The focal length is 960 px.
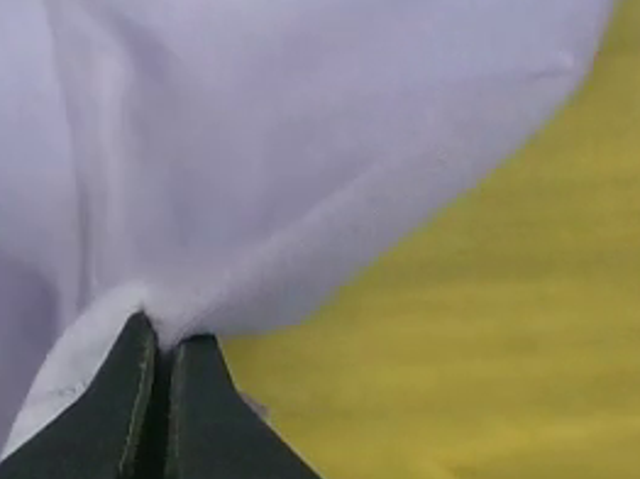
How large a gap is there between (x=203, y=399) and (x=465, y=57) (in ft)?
0.383

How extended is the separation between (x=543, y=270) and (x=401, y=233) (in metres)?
0.033

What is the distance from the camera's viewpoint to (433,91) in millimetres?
205

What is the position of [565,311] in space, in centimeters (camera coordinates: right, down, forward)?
(5.6, 1.6, 22.9)

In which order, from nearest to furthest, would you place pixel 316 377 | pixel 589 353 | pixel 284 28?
1. pixel 284 28
2. pixel 589 353
3. pixel 316 377

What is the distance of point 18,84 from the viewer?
0.230 meters

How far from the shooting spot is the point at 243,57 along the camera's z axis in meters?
0.213

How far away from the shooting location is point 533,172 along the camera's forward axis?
0.705 feet

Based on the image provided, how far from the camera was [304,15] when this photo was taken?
206 mm

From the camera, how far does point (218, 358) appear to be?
0.128 meters

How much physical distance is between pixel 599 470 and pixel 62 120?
159 mm

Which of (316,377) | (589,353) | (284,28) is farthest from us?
(316,377)

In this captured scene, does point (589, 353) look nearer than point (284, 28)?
No

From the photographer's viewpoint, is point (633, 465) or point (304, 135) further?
point (633, 465)

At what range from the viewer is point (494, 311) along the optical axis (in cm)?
23.3

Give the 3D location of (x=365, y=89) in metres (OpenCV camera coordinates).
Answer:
(0.009, -0.032, 0.209)

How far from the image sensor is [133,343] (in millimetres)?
132

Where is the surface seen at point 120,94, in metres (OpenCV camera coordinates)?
(-0.047, -0.034, 0.223)

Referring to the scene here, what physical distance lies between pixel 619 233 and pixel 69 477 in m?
0.161

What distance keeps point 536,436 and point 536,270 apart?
0.156ft

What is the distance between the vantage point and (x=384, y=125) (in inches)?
8.29

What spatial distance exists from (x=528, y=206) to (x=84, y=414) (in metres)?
0.139

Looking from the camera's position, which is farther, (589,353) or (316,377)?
(316,377)
